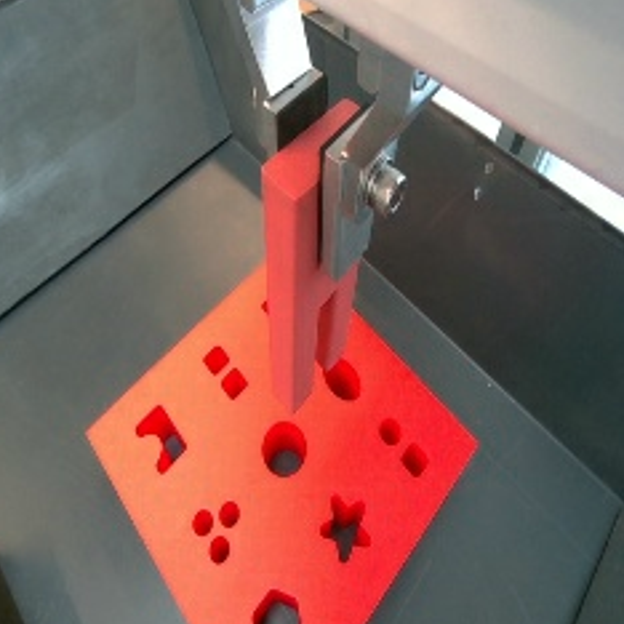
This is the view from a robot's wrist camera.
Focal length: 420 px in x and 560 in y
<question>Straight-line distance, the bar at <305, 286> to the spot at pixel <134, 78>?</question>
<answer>46 cm.</answer>
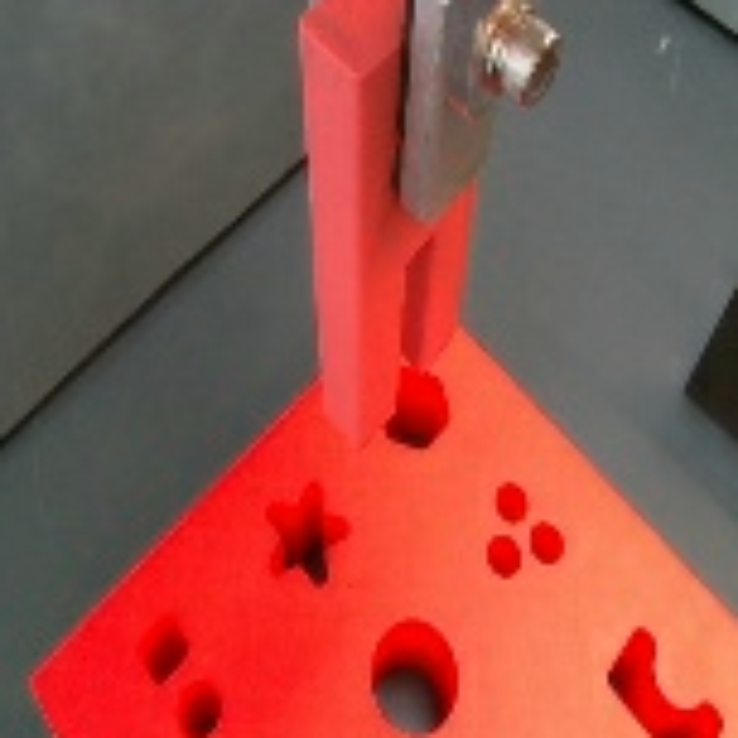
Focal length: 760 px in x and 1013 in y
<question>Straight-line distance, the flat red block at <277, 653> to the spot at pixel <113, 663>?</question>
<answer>7 cm.</answer>
